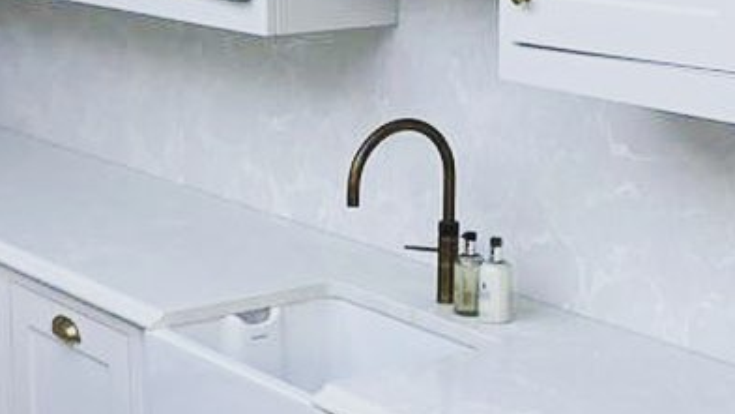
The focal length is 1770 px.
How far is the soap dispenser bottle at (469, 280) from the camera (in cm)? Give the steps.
Endpoints: (470, 231), (465, 317)
Physical span ≈ 14.8 cm
Span in the image = √((470 - 465)² + (317 - 231)²) = 86 px
Depth = focal length · physical span / span in the image = 1770 · 14.8 / 86 = 304.6 cm
